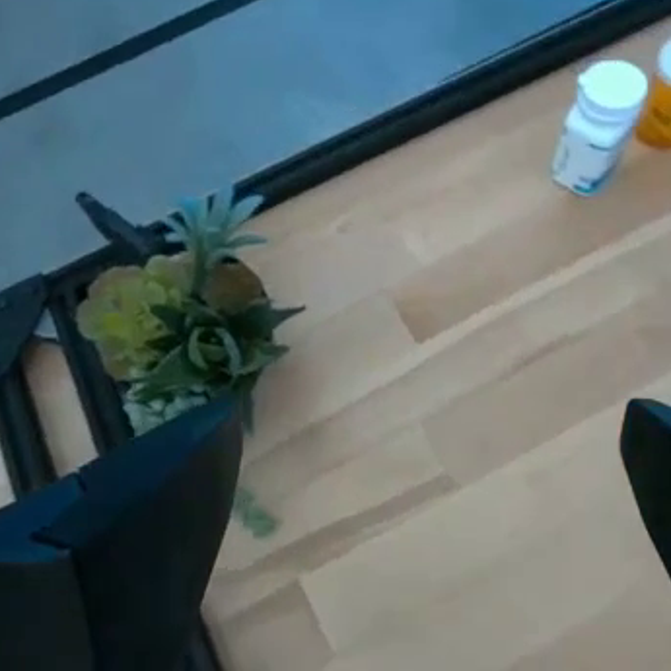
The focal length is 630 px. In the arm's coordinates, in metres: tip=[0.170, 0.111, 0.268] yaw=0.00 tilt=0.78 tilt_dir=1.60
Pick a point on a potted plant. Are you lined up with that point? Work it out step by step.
Potted plant: pixel (183, 331)
Where the gripper would land if lowered straight down: (410, 564)
Offset right in the image ~ -0.118 m
Offset up in the image ~ 0.109 m
Image right, in the arm's axes = (cos(yaw), sin(yaw)) = (cos(0.00), sin(0.00)) = (1.000, 0.000)
Image up, in the arm's axes = (-sin(yaw), cos(yaw)) = (0.000, 1.000)
Move = offset right * image right + offset up * image up = -0.118 * (1.000, 0.000) + 0.109 * (0.000, 1.000) = (-0.118, 0.109) m
Target = tip + move = (0.170, 0.111) + (-0.118, 0.109) = (0.052, 0.220) m
Length of the move = sqrt((-0.118)**2 + 0.109**2) = 0.161 m
Lined up (within 0.02 m)? 0.161 >= 0.02, so no
